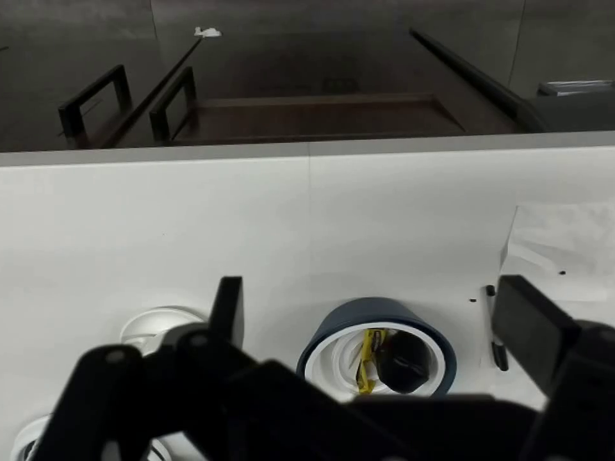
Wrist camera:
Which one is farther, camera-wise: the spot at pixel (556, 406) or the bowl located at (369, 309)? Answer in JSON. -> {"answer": "bowl located at (369, 309)"}
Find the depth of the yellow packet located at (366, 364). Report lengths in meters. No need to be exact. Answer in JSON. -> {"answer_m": 0.55}
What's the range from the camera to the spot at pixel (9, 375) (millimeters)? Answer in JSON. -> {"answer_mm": 601}
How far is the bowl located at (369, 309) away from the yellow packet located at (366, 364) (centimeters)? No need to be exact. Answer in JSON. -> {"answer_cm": 9}
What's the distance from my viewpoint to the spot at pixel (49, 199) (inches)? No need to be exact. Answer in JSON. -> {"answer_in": 18}
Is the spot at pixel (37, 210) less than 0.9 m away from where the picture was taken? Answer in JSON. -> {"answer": true}
